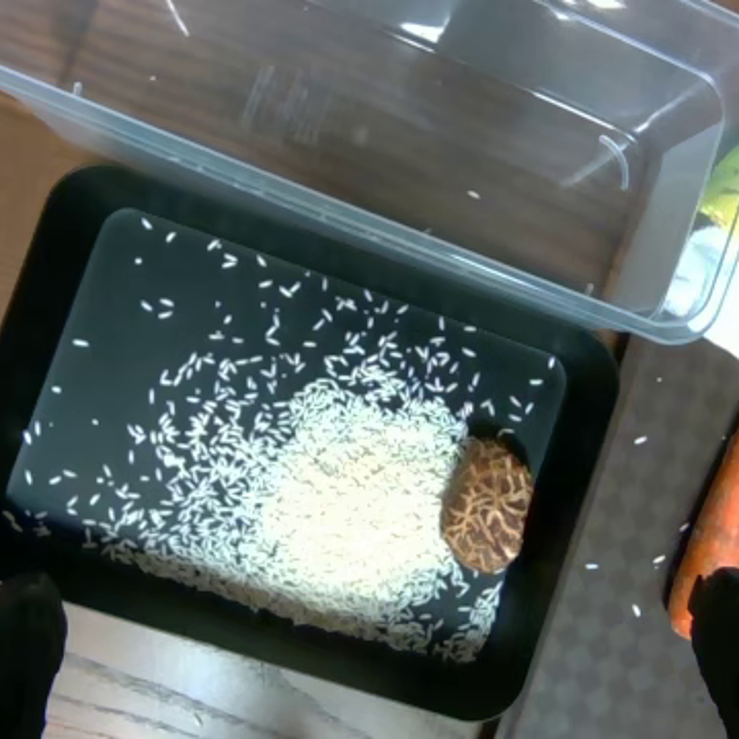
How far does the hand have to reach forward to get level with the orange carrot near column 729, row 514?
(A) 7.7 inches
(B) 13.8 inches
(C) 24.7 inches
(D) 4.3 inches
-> (A)
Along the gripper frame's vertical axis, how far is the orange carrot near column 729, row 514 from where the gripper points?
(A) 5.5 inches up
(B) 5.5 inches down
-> (B)
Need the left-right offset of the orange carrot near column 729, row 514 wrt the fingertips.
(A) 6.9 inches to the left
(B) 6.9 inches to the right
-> (B)
